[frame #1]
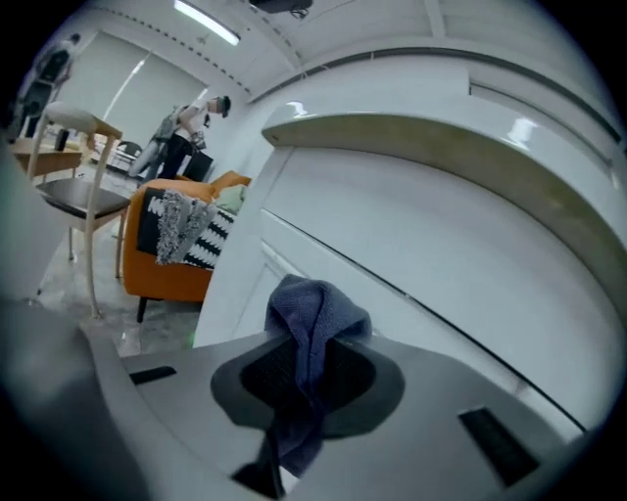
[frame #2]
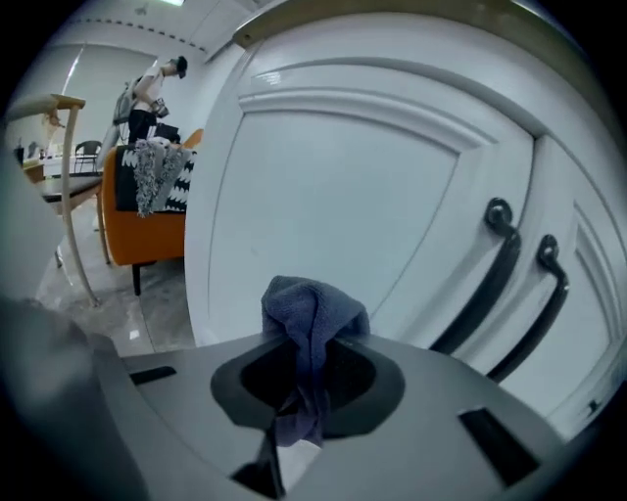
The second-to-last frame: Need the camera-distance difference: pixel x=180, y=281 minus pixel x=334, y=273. Compared with pixel x=334, y=273, pixel x=180, y=281 is farther from the lens by 34.3 cm.
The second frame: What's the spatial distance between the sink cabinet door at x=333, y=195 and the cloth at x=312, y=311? Straight-line distance, the sink cabinet door at x=333, y=195 to the cloth at x=312, y=311: 7.4 cm.
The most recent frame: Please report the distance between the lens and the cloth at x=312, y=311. The distance from the camera to the cloth at x=312, y=311 is 9.1 cm.
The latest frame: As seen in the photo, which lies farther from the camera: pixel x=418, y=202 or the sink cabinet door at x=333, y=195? Of pixel x=418, y=202 and the sink cabinet door at x=333, y=195, the camera is farther from the sink cabinet door at x=333, y=195.
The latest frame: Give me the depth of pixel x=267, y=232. From where the picture was taken, pixel x=267, y=232 is about 11.6 cm away.
